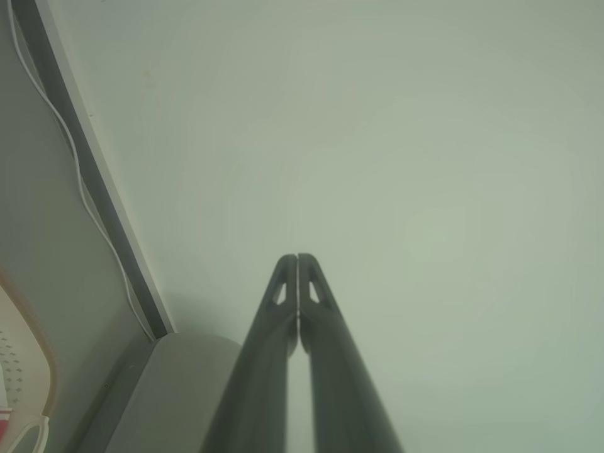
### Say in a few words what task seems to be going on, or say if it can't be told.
unclear; gripper closed and holding nothing visible

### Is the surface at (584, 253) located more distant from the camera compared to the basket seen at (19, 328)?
yes

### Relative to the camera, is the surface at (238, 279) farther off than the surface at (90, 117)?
yes

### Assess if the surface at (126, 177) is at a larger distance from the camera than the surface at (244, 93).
yes

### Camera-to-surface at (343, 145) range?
about 62.8 cm

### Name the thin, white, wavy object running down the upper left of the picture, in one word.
cable

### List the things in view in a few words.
gripper, pale wall, white cable, grey rounded object, partly visible perforated container

